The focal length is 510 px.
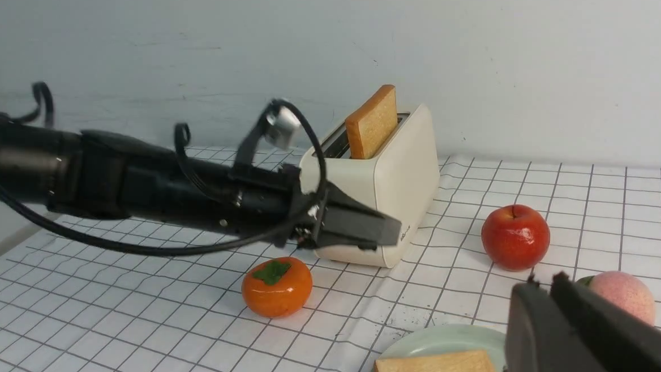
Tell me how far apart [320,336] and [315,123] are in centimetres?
54.8

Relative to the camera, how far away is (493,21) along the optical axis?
78.8cm

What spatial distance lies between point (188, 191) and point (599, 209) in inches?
22.91

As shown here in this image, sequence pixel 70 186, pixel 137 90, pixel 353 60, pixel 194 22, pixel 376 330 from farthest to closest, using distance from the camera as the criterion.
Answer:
pixel 137 90 > pixel 194 22 > pixel 353 60 > pixel 376 330 > pixel 70 186

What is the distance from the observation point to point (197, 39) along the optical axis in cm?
108.5

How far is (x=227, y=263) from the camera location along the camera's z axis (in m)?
0.777

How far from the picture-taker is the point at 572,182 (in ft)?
2.591

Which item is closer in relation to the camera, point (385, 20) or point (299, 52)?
point (385, 20)

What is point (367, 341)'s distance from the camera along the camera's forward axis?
0.582 metres

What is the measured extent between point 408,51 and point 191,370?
1.977 feet

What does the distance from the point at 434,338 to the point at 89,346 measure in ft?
1.456

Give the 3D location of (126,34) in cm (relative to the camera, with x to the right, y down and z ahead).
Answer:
(-45.5, -33.8, 117.3)

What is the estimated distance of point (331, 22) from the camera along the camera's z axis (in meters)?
0.918

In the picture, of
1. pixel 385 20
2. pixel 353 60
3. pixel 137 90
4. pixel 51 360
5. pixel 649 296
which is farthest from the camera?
pixel 137 90

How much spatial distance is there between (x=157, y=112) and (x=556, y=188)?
92.5cm

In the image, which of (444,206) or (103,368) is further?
(444,206)

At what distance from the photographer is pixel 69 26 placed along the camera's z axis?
124.1cm

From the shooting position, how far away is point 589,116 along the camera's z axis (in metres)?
0.797

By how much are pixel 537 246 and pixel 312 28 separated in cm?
56.7

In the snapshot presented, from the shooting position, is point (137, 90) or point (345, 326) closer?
point (345, 326)

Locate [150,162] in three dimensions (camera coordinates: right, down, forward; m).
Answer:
(-0.138, -0.018, 0.401)

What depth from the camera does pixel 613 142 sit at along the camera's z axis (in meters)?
0.800

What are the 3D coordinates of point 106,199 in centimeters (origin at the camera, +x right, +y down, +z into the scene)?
(-16.9, 1.0, 39.4)
